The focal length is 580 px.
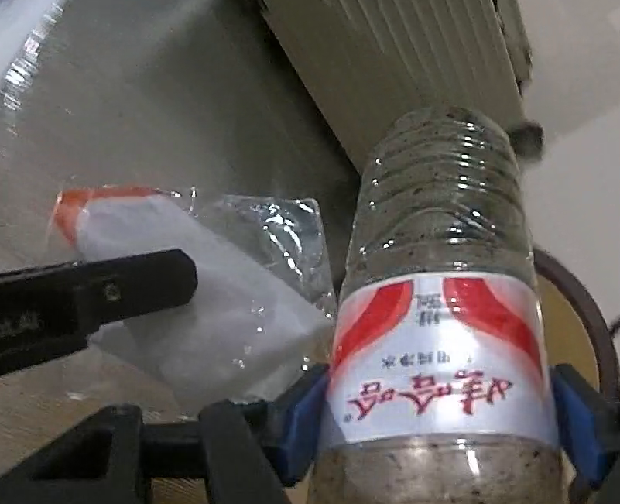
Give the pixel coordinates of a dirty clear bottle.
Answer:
(442, 238)

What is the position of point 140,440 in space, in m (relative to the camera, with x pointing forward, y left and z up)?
(0.087, 0.028, -0.030)

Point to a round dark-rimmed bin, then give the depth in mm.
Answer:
[589, 308], 316 mm

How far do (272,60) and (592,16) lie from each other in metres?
0.848

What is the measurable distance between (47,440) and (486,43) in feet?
2.779

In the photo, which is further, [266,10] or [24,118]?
[266,10]

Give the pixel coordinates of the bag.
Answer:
[217,285]

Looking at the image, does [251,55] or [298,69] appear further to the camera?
[298,69]

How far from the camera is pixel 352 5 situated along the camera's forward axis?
0.828m

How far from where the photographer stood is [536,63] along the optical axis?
119.8 cm

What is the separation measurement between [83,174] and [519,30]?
3.230 ft

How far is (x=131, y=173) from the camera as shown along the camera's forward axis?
46.8cm

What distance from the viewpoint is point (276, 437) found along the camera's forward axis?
96 millimetres

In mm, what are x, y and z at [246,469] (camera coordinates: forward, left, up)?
(76, 10, -30)

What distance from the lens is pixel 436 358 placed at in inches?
4.28

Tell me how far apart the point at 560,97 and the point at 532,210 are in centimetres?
30.5

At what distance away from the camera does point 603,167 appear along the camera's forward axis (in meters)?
0.960

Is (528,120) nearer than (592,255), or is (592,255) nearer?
(592,255)

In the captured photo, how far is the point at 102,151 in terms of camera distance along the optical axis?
1.444 feet

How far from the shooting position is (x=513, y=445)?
9.6 centimetres
